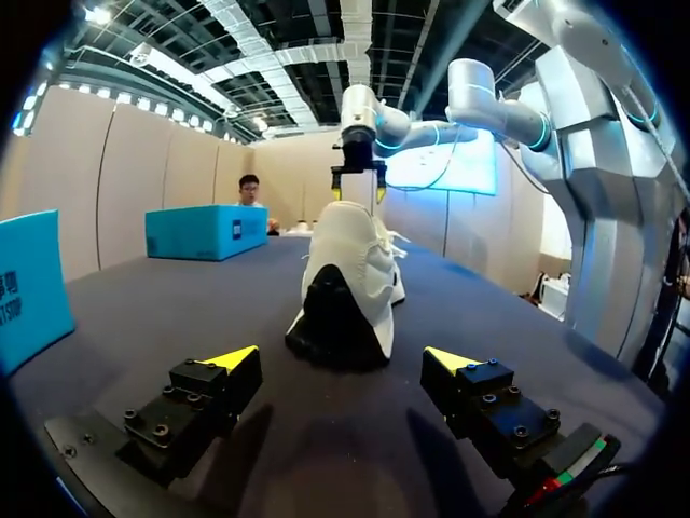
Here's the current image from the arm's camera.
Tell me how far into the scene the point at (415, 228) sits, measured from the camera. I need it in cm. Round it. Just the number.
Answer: 229
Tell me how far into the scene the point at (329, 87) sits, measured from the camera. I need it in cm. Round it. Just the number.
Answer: 453
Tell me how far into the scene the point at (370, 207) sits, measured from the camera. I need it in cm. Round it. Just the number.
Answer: 240
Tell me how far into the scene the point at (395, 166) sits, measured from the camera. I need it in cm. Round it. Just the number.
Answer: 194
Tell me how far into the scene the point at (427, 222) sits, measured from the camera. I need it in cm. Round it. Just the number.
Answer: 224
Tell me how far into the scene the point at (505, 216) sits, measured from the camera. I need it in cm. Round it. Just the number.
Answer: 205
